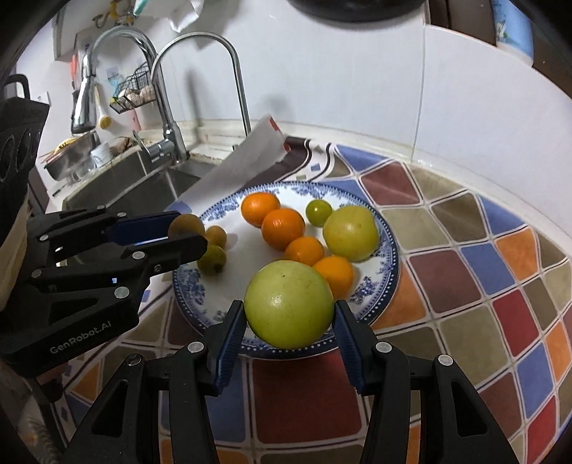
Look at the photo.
check: width of the large green fruit located at 289,302 < 0.02m?
=> No.
Measure the faucet located at 159,150 to the large green fruit located at 289,302, straight line. Report lengths in meters.
=> 0.497m.
Now determine: the plate or the large green fruit located at 289,302, which is farther from the camera?
=> The plate.
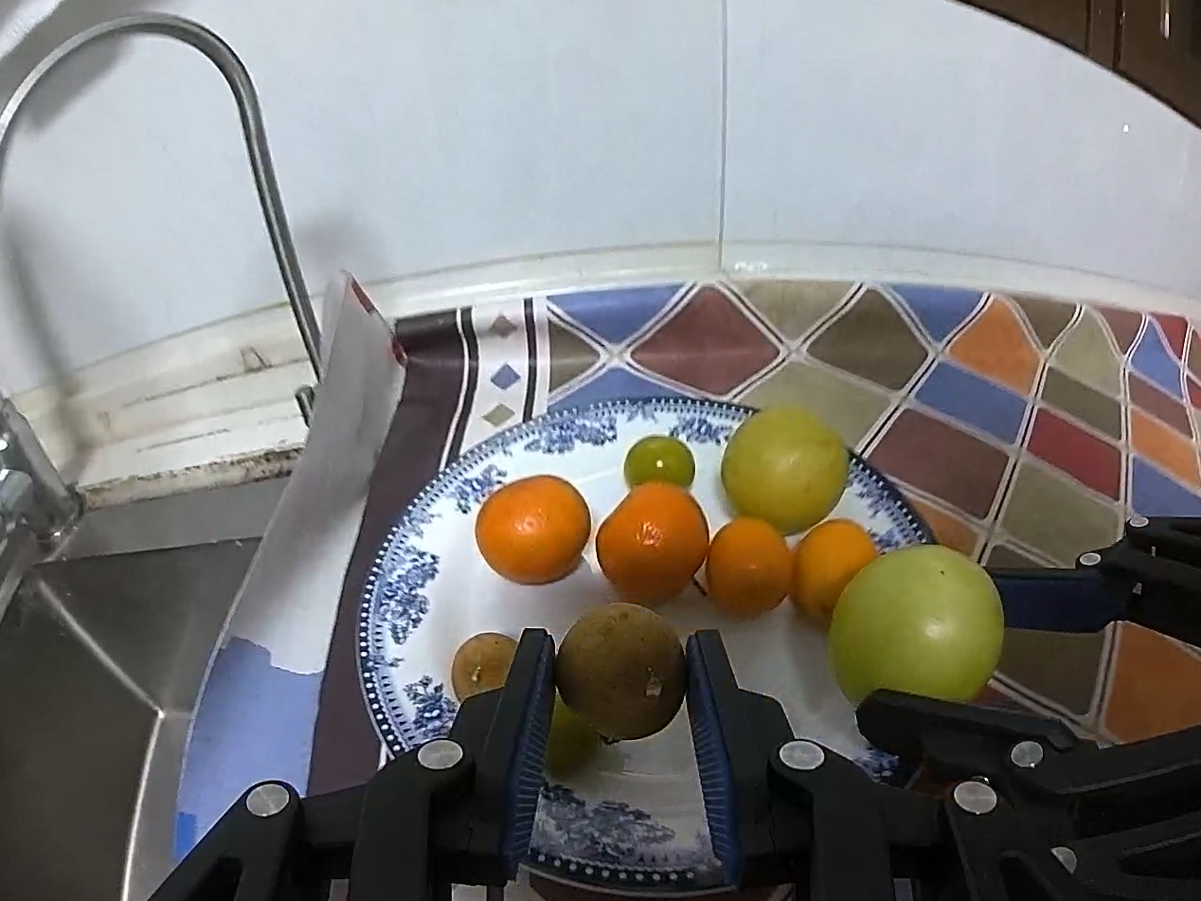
check: width of the small fruit located at 533,524 < 0.08m?
=> Yes.
Measure the small fruit located at 533,524 to the yellow-green fruit located at 786,459, straight line. Report lengths in meters.
=> 0.094m.
Now determine: the blue-patterned plate or the yellow-green fruit located at 786,459, which is farther from the camera?
=> The yellow-green fruit.
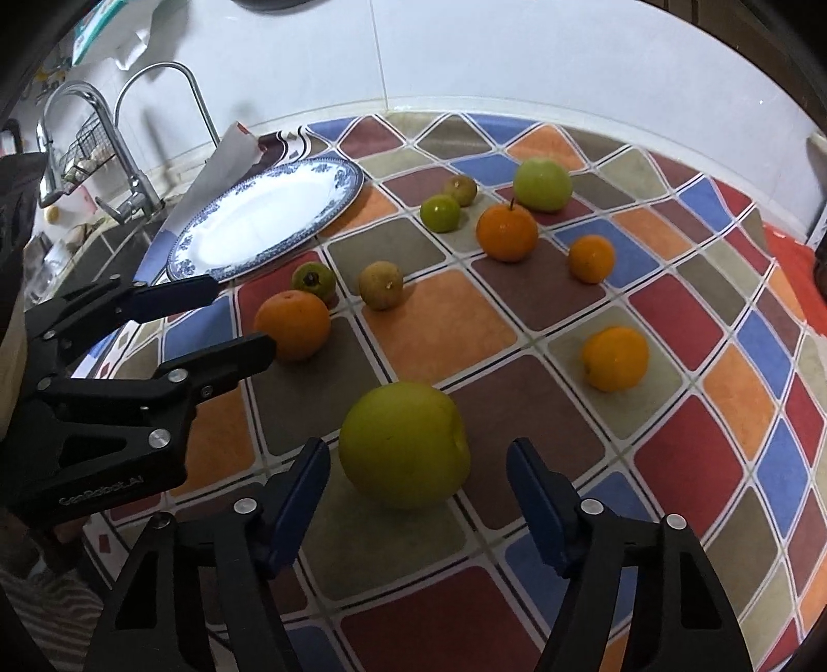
check: width of the large yellow-green fruit located at 403,446 < 0.02m?
=> No.
Measure the small orange located at 294,318 to the large orange located at 506,227, straight line. Report lengths in meters.
=> 0.135m.
Now determine: the large orange located at 506,227 or the yellow fruit located at 615,355, which is farther from the camera?
=> The large orange.
